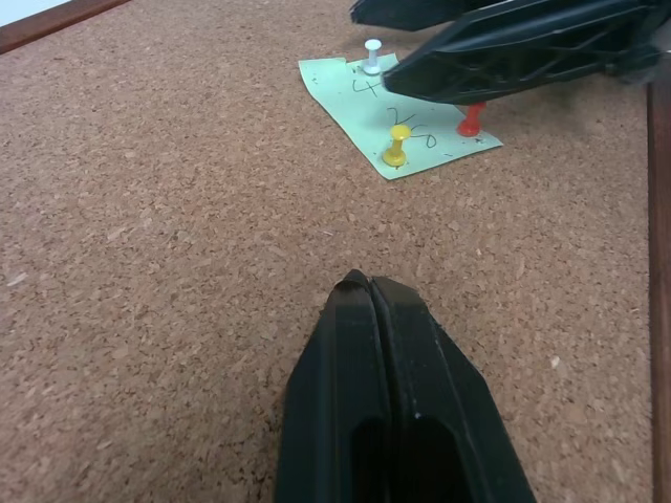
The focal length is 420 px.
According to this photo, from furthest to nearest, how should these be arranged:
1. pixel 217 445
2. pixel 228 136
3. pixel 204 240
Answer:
pixel 228 136, pixel 204 240, pixel 217 445

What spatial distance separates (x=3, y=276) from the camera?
4.05 inches

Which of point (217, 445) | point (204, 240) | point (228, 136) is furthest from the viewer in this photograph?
point (228, 136)

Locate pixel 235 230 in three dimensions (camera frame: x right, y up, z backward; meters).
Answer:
(-0.029, 0.007, -0.117)

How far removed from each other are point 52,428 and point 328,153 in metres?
0.11

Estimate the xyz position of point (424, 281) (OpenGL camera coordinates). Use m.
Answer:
(0.023, -0.007, -0.110)

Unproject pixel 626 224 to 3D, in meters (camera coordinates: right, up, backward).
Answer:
(0.091, 0.009, -0.128)

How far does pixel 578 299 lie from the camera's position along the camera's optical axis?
0.11m

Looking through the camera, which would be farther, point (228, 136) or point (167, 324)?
point (228, 136)

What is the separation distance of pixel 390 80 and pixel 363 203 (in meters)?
0.04

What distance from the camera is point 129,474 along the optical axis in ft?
0.25

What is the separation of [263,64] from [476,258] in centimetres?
12.7

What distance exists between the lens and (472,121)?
0.15m

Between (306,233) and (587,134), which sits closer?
(306,233)

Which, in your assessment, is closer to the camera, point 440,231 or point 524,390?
point 524,390

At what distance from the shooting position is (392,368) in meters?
0.07

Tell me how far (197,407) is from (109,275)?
0.144 feet

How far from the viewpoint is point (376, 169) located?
0.14 meters

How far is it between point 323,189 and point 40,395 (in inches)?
3.50

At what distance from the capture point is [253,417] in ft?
0.28

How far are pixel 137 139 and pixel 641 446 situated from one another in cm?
16.4

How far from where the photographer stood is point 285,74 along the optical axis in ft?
0.57

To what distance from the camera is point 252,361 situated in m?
0.09
